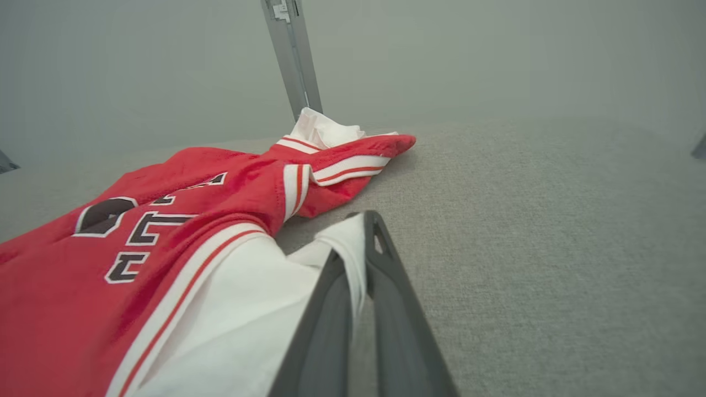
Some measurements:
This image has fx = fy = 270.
depth order the surface at [275, 37] vs the surface at [616, 361] - farther	The surface at [275, 37]
depth order the surface at [434, 235] vs the surface at [459, 288] - farther	The surface at [434, 235]
depth order the surface at [631, 292] vs the surface at [366, 185] - farther	The surface at [366, 185]
the surface at [550, 360] depth value	13.0 cm
direct distance the surface at [631, 292]–the surface at [275, 37]	59.5 cm
3D distance between the surface at [434, 235] and the surface at [550, 360]	9.1 cm
